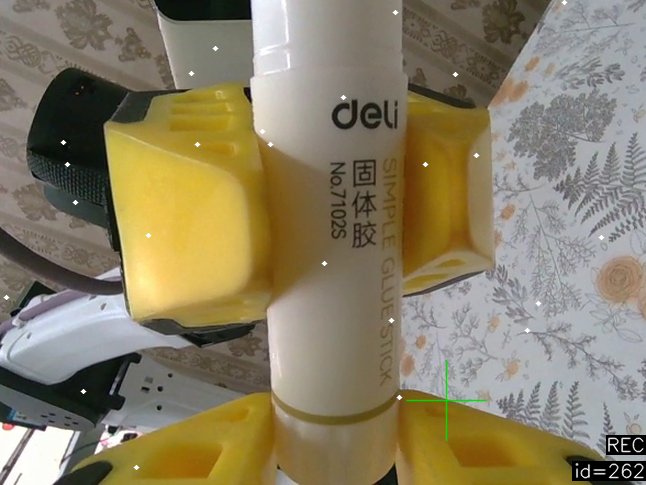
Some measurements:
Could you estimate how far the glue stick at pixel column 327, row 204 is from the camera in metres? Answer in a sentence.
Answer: The glue stick at pixel column 327, row 204 sits about 0.062 meters away.
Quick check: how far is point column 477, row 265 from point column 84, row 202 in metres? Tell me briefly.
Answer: roughly 0.185 meters
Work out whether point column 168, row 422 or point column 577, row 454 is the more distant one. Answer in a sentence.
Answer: Point column 168, row 422, it's more distant.
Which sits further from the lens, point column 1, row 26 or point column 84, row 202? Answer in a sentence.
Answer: I'd go with point column 1, row 26.
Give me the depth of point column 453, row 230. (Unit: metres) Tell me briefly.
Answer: Maybe 0.062 meters.
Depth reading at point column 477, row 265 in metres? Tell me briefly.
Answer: Somewhere near 0.076 meters.
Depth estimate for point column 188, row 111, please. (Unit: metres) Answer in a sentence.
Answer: Point column 188, row 111 sits about 0.082 meters away.
